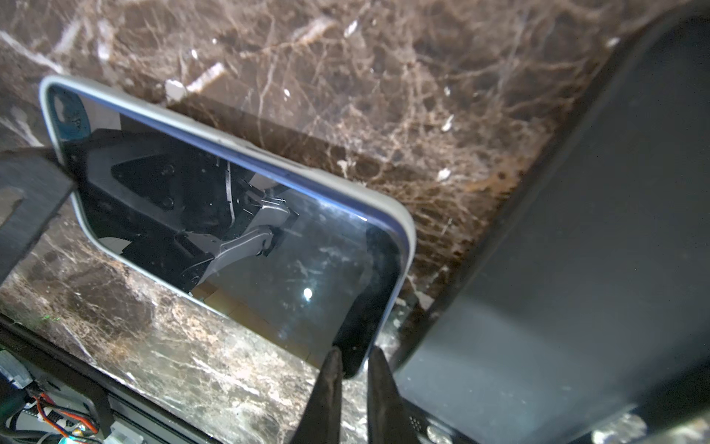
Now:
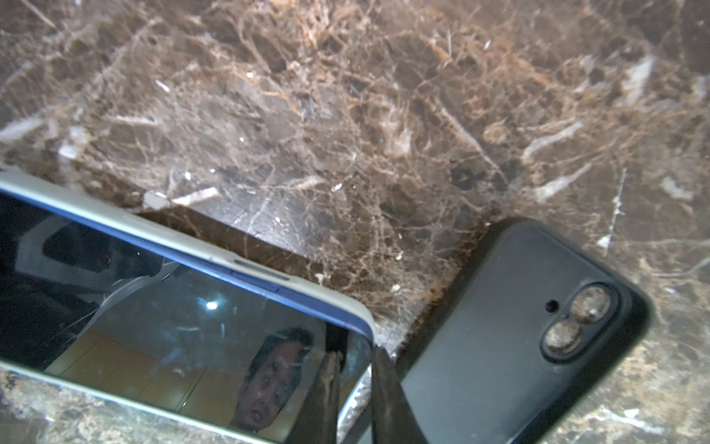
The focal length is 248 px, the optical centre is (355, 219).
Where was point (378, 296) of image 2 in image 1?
[418, 188]
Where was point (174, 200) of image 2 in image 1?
[189, 87]
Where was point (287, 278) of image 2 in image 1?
[303, 167]
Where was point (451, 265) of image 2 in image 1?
[535, 131]
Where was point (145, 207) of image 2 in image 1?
[169, 99]
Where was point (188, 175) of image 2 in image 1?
[194, 53]
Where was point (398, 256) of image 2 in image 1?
[446, 125]
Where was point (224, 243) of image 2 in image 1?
[240, 131]
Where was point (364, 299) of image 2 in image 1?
[400, 192]
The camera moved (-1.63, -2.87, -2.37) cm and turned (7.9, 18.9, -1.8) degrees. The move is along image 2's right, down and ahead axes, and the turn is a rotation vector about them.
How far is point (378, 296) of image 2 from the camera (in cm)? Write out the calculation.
Match in image 1: (418, 188)
Lens distortion: small
Without the rotation = (418, 188) rotated by (-7.9, -18.9, 1.8) degrees = (335, 224)
Parallax in y = 224 - 296 = -72 px
Pixels from centre = 224 - 219 = 5 px
Depth = (focal length * move down - pixels from centre * move ahead) / parallax = (248 * (-2.87) - 5 * (-2.37)) / (-72) = (-711.76 - (-11.85)) / (-72) = -699.91 / (-72) = 9.7 cm
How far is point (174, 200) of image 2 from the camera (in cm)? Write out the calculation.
Match in image 1: (189, 87)
Lens distortion: small, but non-square pixels can throw off triangulation
Depth: about 9.4 cm
